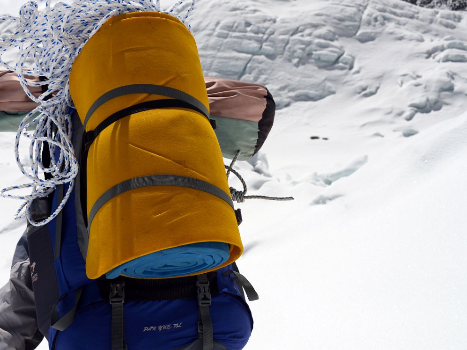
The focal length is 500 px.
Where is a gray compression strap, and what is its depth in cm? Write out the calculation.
Position in the image: (157, 182)
Edge pixels: (94, 202), (223, 190)
Size in the image = sqrt((223 - 94)^2 + (202 - 190)^2) = 130 px
True size ≈ 24.9 cm
Depth = focal length * true size / size in the image = 500 * 24.9 / 130 = 95.8 cm
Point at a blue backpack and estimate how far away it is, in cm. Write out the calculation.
Position in the image: (125, 296)
Edge pixels: (29, 254), (245, 342)
Size in the image = sqrt((245 - 29)^2 + (342 - 254)^2) = 233 px
True size ≈ 51.7 cm
Depth = focal length * true size / size in the image = 500 * 51.7 / 233 = 110.9 cm
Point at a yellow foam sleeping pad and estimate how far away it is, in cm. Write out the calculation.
Position in the image: (149, 152)
Edge pixels: (129, 13), (169, 276)
Size in the image = sqrt((169 - 129)^2 + (276 - 13)^2) = 266 px
True size ≈ 53.1 cm
Depth = focal length * true size / size in the image = 500 * 53.1 / 266 = 99.8 cm
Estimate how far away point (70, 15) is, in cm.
120.0
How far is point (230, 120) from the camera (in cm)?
136.4
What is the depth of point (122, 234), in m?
0.94
